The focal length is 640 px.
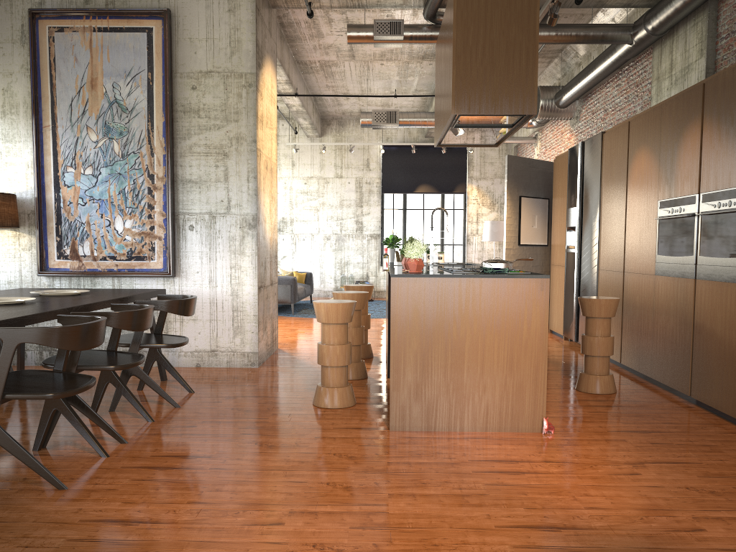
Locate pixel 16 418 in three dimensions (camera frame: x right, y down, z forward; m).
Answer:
(-2.99, 1.04, 5.41)

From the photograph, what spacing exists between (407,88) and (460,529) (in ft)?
44.0

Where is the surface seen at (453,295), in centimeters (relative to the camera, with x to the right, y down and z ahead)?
(67, -1, 502)

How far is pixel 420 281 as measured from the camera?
5.02 m

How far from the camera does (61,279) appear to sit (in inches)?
304

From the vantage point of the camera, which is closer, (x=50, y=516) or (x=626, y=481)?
(x=50, y=516)

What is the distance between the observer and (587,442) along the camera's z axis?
15.9 ft

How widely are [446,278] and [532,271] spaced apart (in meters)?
7.36

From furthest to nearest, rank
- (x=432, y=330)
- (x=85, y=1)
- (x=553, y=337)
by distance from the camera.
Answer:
(x=553, y=337), (x=85, y=1), (x=432, y=330)

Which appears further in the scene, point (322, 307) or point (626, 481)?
point (322, 307)

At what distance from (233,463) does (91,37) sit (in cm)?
570

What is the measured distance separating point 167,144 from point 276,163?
186 cm

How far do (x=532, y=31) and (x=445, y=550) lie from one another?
3.86 meters

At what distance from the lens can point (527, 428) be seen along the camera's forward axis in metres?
5.09

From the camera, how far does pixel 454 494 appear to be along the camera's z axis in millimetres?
3804

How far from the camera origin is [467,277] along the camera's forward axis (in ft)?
16.4

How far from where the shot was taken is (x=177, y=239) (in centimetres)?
767

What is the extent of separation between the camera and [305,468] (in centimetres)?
423

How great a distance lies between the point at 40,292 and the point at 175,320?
1784mm

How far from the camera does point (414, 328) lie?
505 cm

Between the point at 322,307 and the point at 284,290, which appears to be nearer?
the point at 322,307

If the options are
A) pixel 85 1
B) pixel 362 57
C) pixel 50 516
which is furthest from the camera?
pixel 362 57

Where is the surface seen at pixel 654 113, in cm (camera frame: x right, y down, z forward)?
(310, -198, 689)
